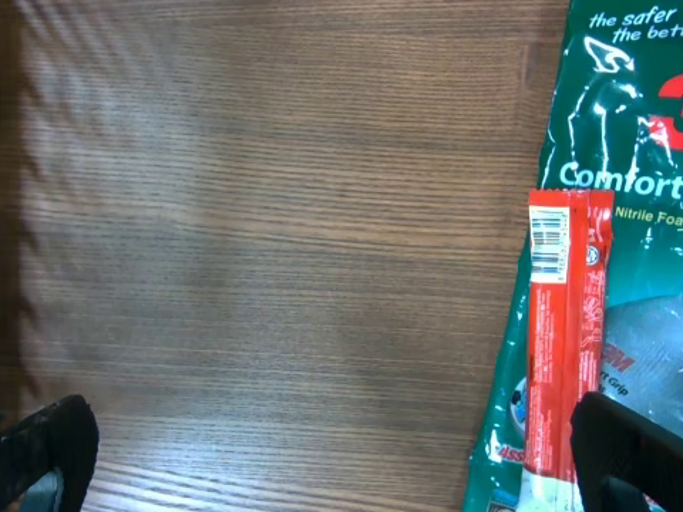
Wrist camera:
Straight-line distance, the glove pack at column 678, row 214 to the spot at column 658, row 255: 0.018 metres.
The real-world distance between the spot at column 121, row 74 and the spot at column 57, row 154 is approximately 0.051 metres.
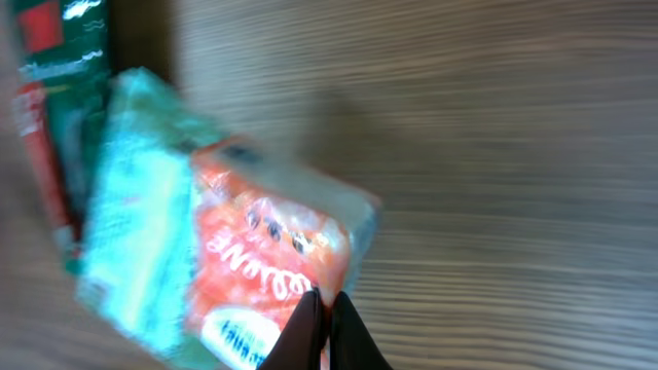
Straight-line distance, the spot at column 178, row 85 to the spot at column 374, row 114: 0.149 metres.
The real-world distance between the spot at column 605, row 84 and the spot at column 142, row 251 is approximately 0.239 metres.
